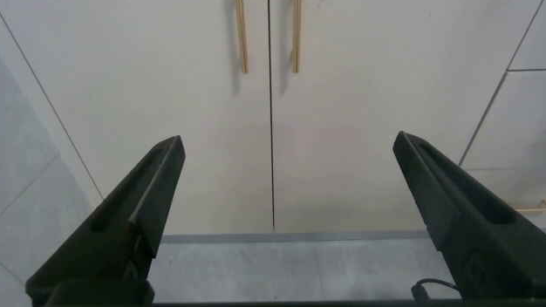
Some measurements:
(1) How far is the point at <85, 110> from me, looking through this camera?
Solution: roughly 46.5cm
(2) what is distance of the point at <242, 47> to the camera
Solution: roughly 40.4cm
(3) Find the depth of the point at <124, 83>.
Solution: roughly 43.7cm
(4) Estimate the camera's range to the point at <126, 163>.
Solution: roughly 53.3cm
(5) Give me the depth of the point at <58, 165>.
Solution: roughly 52.3cm
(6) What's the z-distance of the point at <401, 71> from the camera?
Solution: roughly 44.0cm
